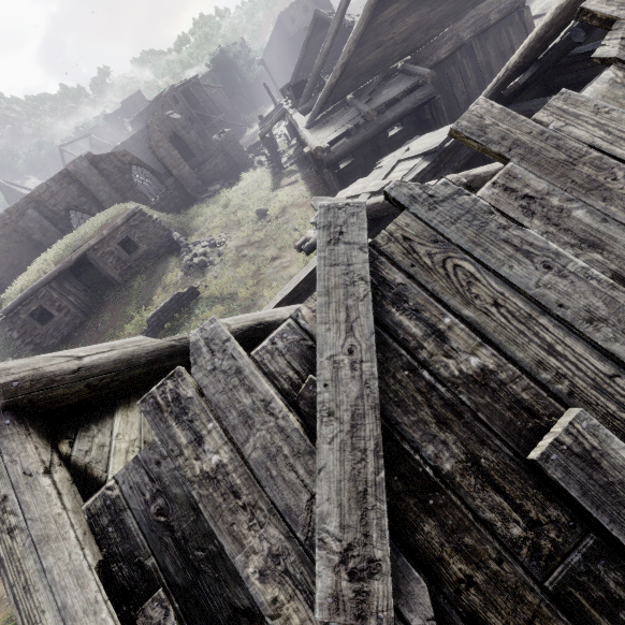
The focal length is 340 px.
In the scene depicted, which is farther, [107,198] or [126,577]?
[107,198]

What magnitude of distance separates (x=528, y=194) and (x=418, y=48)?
47.1 feet

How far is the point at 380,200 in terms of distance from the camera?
7285mm

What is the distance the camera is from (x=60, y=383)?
2608 mm

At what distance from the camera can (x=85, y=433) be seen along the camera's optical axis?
3.20 meters

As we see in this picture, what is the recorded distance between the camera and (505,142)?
2.56 m

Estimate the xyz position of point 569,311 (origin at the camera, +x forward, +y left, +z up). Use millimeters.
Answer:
(2068, -1552, 6)

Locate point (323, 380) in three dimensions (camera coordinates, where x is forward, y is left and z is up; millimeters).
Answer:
(2141, -71, -419)

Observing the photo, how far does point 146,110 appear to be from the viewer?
44224mm

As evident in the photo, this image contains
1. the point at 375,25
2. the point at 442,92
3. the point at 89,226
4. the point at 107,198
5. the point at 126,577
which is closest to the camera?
the point at 126,577

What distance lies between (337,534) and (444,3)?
664 inches

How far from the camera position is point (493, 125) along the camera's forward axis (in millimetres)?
2628

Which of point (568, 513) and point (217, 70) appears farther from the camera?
point (217, 70)

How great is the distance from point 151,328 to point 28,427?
13719mm

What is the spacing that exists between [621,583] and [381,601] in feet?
3.75

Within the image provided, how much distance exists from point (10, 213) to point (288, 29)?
47.8 m

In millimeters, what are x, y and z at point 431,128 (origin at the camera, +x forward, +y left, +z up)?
(14084, -4968, 7712)

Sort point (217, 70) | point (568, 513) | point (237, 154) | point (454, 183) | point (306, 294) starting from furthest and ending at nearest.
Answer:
point (217, 70) > point (237, 154) > point (306, 294) > point (454, 183) > point (568, 513)

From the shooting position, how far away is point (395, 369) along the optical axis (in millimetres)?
2190

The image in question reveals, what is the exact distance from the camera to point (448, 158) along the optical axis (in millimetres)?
8342

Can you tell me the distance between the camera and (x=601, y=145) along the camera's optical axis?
2374 millimetres

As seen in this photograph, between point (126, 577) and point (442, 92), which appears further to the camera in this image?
point (442, 92)

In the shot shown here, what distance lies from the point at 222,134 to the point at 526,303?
31.1 metres
